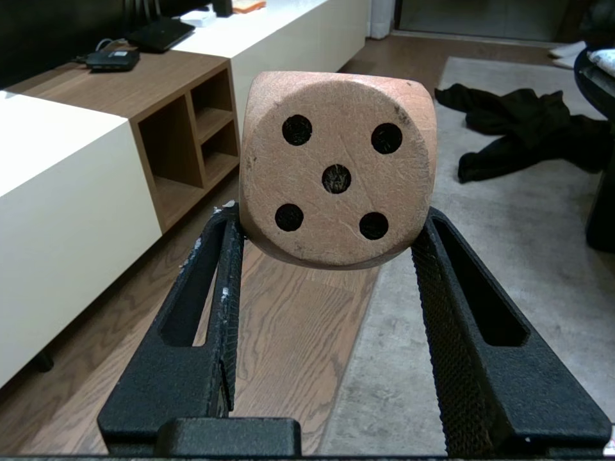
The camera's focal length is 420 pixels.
Prompt: What's the z-distance of the TV cabinet @ (8, 192) from the camera? Roughly is fine. Tell me briefly.
Response: Depth: 0.60 m.

Prompt: Estimate how far from the lens the surface at (349, 46) is. Roughly is fine. Answer in a sentence.
Response: It's roughly 1.77 m from the lens.

Prompt: What is the distance between the camera and the surface at (111, 146)? Roughly is fine. Answer in a sentence.
Response: The surface at (111, 146) sits about 0.75 m away.

Prompt: How far back from the lens is the surface at (405, 48)? Roughly is fine. Tell me briefly.
Response: 2.28 m from the camera.

